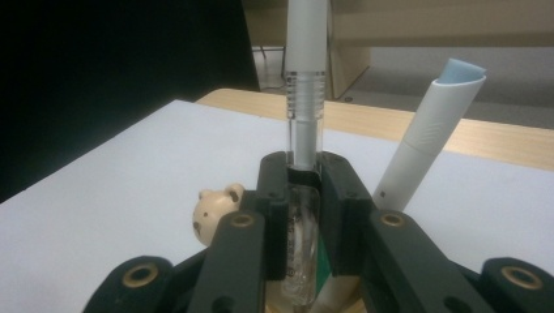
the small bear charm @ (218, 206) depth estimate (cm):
9
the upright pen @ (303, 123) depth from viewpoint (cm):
9
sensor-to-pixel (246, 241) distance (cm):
6
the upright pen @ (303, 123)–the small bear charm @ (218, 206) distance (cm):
4
